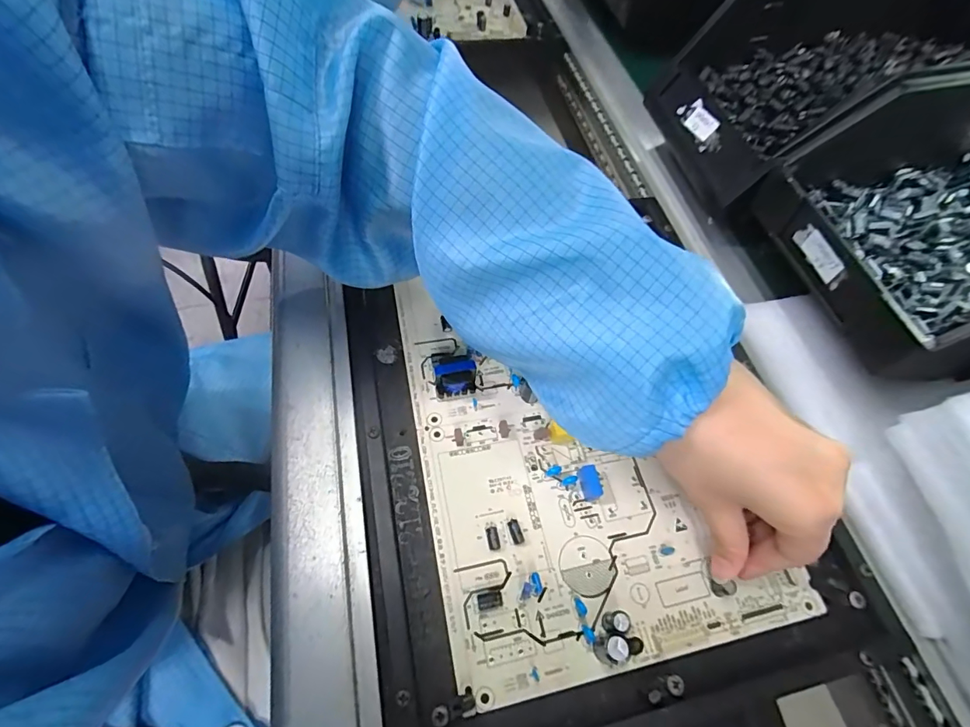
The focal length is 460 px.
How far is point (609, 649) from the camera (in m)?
0.21
